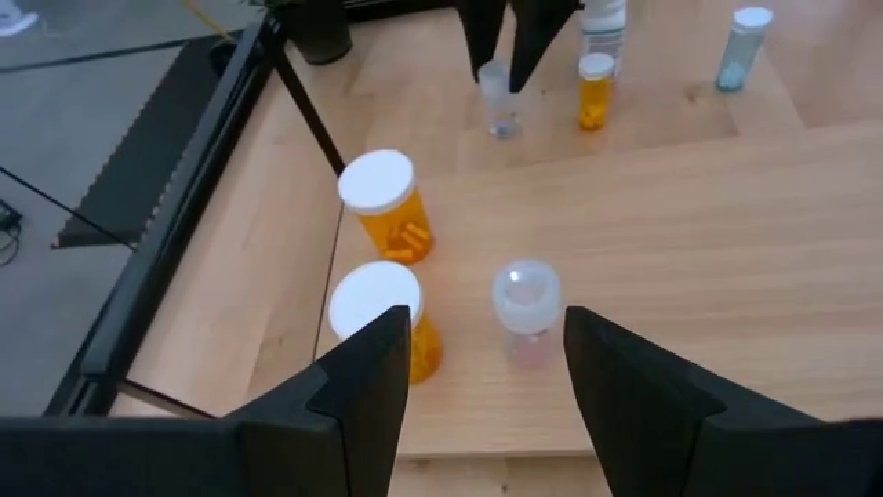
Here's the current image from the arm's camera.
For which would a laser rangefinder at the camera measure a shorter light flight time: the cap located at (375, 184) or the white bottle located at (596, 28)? the cap
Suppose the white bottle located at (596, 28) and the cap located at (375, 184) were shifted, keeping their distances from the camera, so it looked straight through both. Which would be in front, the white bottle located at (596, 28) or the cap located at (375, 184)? the cap
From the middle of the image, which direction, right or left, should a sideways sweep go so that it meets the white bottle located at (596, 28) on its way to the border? right
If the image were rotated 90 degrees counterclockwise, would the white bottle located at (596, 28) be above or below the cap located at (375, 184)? above
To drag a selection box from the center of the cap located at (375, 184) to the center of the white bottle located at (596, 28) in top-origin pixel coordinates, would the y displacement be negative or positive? negative
